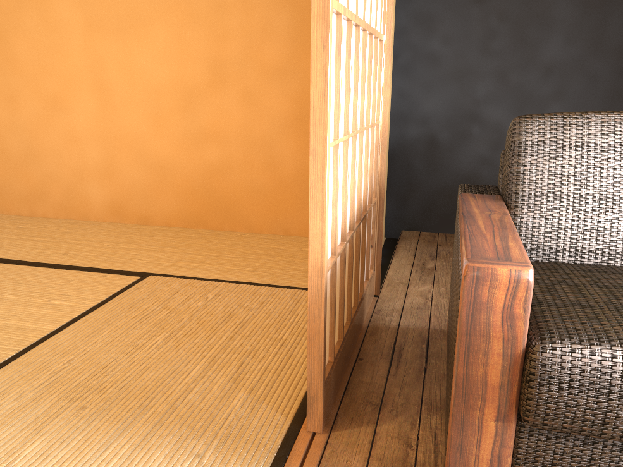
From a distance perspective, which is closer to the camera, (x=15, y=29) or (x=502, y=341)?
(x=502, y=341)

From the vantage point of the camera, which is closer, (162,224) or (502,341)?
(502,341)

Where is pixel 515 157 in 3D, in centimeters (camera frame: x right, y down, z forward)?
(57, -21, 156)

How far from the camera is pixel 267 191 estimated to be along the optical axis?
10.4 feet

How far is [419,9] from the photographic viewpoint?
3037 mm

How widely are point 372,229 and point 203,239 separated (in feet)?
4.05

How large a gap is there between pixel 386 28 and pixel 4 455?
5.77 ft

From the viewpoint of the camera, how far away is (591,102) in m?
2.95

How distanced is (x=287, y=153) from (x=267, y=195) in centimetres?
27

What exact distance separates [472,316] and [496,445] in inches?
10.6

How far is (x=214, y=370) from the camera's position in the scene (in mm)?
1687

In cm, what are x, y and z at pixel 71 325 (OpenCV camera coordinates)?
(-85, 33, 199)

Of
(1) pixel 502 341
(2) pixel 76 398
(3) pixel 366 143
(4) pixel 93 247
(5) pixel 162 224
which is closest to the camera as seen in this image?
(1) pixel 502 341

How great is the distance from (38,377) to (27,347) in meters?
0.23

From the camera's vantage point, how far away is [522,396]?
1028 mm

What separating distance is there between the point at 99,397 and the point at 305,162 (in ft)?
6.06

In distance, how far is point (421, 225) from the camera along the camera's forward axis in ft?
10.9

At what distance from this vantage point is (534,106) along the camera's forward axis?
3018 mm

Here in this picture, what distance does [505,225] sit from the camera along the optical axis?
1289 millimetres

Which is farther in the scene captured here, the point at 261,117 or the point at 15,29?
the point at 15,29

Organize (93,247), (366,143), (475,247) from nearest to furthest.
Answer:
(475,247) → (366,143) → (93,247)

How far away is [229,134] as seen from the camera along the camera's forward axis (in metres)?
3.15

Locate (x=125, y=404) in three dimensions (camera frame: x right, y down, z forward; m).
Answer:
(-0.50, 0.46, 1.50)
